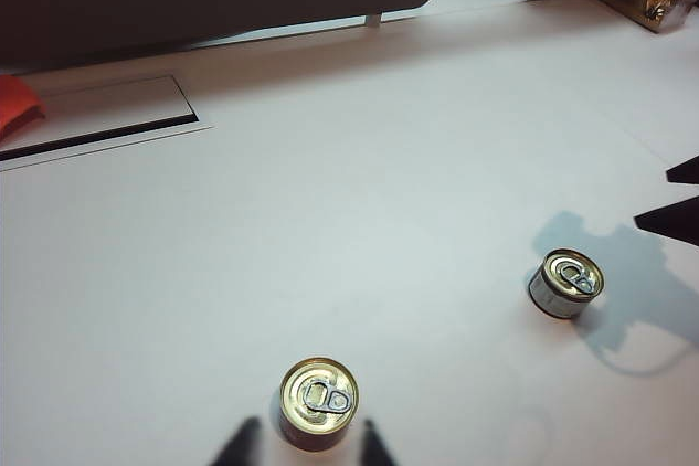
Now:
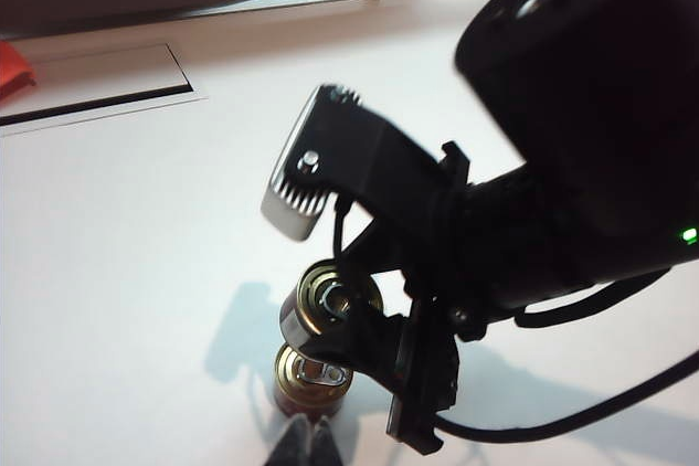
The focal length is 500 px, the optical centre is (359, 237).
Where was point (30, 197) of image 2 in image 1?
[37, 228]
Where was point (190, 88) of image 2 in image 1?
[196, 118]
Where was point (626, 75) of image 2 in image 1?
moved
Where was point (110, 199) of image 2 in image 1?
[117, 228]
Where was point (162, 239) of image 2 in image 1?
[168, 267]
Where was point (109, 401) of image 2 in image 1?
[115, 431]
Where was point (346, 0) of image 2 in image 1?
[346, 29]
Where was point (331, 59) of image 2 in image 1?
[333, 86]
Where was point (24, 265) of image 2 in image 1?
[31, 296]
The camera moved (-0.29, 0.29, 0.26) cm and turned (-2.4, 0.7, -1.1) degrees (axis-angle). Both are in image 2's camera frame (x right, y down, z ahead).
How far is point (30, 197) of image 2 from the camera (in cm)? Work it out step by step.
Same point in image 1: (37, 228)
Lens distortion: small
Without the rotation = (37, 228) rotated by (2.4, -0.7, 1.1) degrees = (28, 201)
Parallax in y = 201 - 197 = 4 px, too small to triangulate
Estimated depth: about 42.9 cm
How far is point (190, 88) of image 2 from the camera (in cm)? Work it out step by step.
Same point in image 1: (196, 118)
Lens distortion: small
Without the rotation = (196, 118) rotated by (2.4, -0.7, 1.1) degrees = (190, 92)
Parallax in y = 92 - 88 = 4 px, too small to triangulate
Estimated depth: about 55.0 cm
